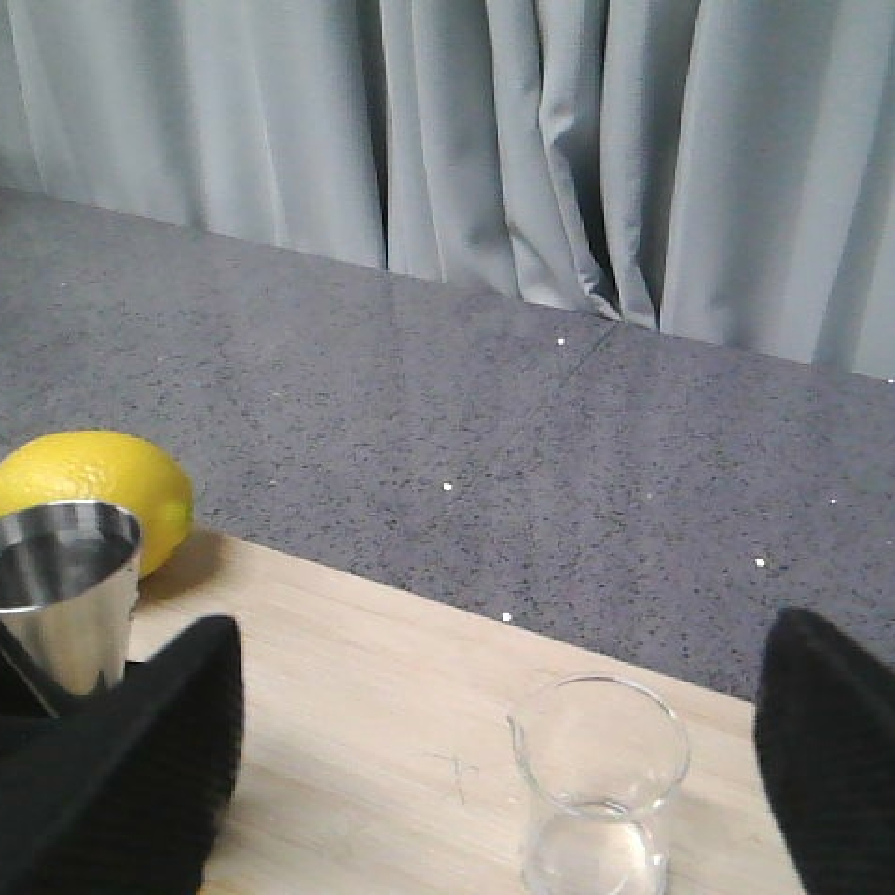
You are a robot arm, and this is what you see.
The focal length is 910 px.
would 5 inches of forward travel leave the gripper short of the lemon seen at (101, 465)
Yes.
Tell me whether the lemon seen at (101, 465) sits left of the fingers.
Yes.
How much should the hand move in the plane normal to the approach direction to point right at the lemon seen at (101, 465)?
Left 6.2 inches, down 2.7 inches.
